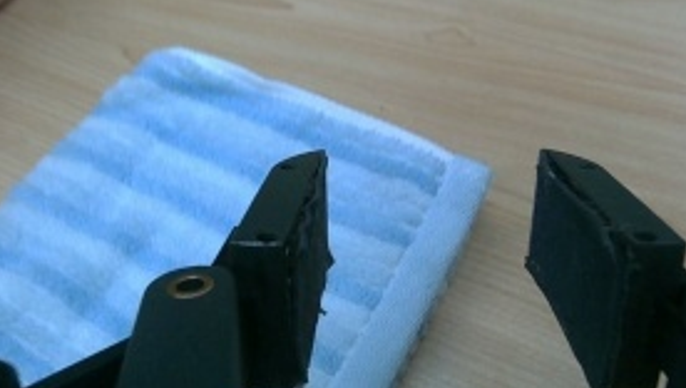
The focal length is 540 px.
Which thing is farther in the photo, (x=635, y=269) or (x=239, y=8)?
(x=239, y=8)

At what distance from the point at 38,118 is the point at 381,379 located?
171mm

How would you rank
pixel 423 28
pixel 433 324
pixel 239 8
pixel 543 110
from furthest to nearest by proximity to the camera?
pixel 239 8 > pixel 423 28 > pixel 543 110 > pixel 433 324

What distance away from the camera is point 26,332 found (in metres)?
0.145

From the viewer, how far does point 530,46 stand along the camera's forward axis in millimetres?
211

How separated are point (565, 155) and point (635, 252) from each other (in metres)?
0.030

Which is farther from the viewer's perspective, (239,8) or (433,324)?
(239,8)

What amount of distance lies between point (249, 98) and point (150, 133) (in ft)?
0.111

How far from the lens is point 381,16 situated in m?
0.231

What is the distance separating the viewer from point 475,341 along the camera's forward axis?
0.486 feet

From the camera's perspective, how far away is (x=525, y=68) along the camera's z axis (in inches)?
8.02

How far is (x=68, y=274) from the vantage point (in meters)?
0.151

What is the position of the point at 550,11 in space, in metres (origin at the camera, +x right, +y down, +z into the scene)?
(0.090, -0.079, 0.222)

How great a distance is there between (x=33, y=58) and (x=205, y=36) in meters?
0.074

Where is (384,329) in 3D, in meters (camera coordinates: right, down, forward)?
(0.010, 0.033, 0.133)

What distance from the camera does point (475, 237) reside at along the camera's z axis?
166 millimetres

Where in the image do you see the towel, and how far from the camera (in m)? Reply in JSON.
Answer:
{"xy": [185, 235], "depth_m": 0.158}

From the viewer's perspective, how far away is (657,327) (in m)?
0.070
